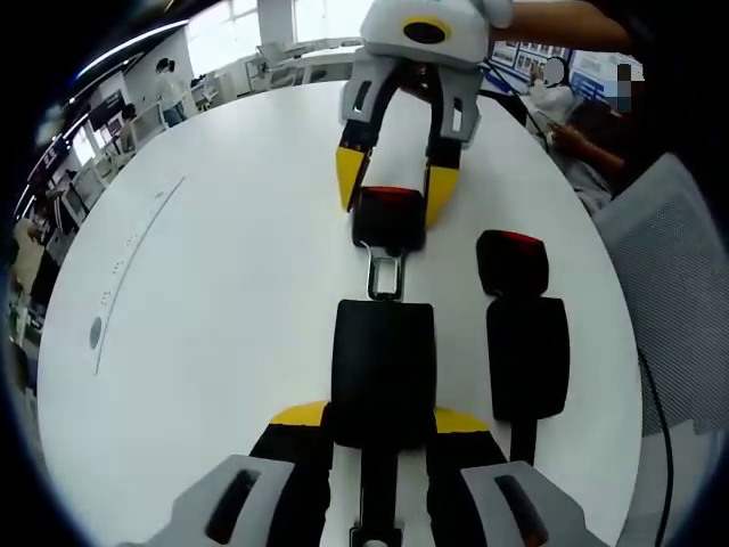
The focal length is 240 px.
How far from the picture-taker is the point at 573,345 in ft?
0.465

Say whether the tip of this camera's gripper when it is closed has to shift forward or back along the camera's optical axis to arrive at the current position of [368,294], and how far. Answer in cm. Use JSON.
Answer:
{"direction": "forward", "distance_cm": 4.2}

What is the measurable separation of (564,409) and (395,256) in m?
0.172

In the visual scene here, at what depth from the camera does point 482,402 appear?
12.7 centimetres

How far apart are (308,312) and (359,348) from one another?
0.061 meters

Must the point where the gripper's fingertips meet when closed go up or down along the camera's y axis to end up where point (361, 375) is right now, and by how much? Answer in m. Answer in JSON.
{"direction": "up", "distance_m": 0.022}

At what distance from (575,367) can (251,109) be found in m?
0.663

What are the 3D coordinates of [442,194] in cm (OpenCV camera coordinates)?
(4.8, -7.0, 16.0)

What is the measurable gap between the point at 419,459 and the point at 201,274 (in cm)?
21.3

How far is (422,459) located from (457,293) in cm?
11.1

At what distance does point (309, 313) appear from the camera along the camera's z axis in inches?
6.02

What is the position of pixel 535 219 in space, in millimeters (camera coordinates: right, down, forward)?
(165, -73, 201)

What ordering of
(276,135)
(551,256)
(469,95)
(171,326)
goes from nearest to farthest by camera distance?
1. (469,95)
2. (171,326)
3. (551,256)
4. (276,135)

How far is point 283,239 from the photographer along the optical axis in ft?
0.593

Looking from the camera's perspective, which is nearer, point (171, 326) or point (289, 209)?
point (171, 326)

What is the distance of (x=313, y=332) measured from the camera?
0.484 ft

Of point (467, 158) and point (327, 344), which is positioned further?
point (467, 158)

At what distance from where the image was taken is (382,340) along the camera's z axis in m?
0.107

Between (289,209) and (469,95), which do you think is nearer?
(469,95)

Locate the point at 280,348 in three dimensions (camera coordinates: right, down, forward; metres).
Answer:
(-0.060, 0.036, 0.142)

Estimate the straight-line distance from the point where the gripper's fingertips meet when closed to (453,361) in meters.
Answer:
0.053

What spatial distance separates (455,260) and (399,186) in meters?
0.093

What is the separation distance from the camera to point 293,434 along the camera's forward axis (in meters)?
0.074

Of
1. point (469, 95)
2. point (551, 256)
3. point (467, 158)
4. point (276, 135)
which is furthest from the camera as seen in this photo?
point (276, 135)

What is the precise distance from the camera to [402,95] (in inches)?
14.48

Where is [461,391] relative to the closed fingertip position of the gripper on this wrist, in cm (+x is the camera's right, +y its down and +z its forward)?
(4.9, 0.3, 1.6)

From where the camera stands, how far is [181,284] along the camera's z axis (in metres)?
0.162
